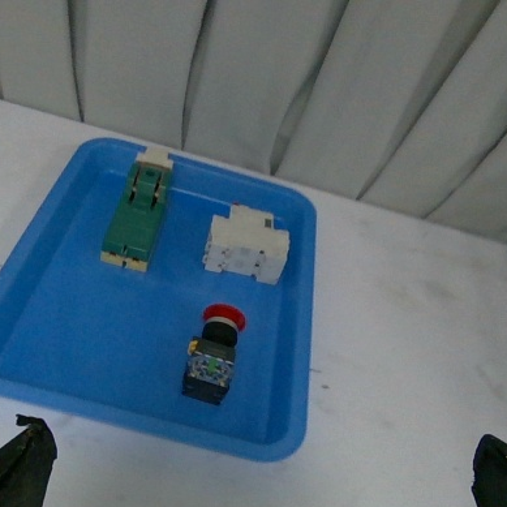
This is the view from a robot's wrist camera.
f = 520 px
**How much do the fingers need to go left or right to get in line with the blue tray @ (73, 333) in m? Reply in plain English.**
Estimate: 0.118 metres left.

**How much farther forward along the tool axis is the white blocky component @ (244, 244) than the fingertips in m? Reply in plain English.**
0.368 metres from the fingertips.

